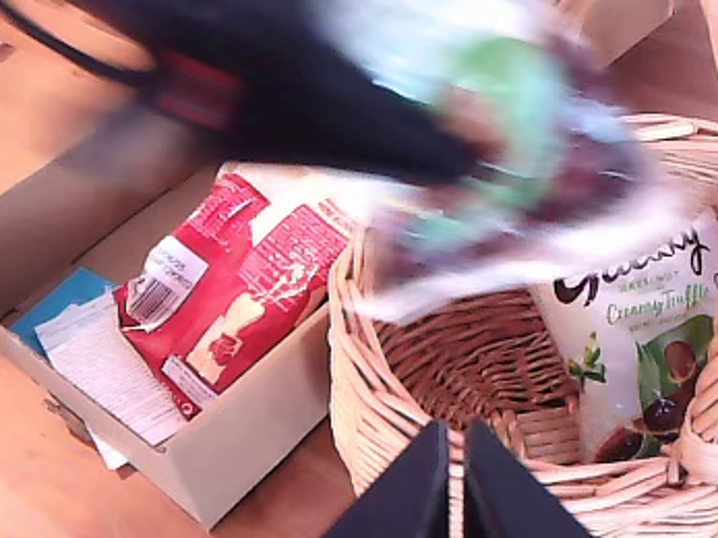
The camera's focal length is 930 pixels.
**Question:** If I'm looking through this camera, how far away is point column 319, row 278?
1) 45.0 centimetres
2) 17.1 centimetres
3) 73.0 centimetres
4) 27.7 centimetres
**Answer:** 1)

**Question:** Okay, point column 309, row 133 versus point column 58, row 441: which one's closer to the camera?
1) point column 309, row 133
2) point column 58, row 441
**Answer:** 1)

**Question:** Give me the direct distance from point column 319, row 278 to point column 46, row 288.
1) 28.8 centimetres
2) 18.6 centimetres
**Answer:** 2)

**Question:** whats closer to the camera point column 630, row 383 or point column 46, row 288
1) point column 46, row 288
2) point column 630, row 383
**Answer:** 2)

